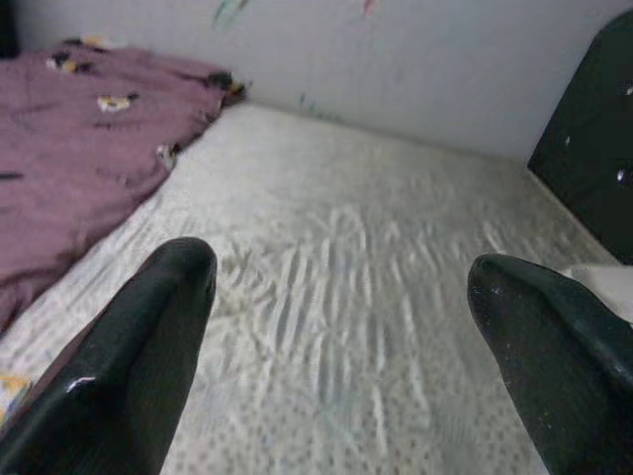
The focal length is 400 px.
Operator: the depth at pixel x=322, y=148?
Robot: 47.0 inches.
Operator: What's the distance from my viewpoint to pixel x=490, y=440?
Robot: 19.9 inches.
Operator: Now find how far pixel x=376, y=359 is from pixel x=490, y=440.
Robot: 6.8 inches.
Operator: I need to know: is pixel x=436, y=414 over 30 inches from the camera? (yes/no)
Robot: No.
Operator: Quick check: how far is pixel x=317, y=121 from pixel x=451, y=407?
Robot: 42.4 inches.
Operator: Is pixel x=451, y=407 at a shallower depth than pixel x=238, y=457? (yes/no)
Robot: No.
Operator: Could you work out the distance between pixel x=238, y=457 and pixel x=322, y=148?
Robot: 36.2 inches.
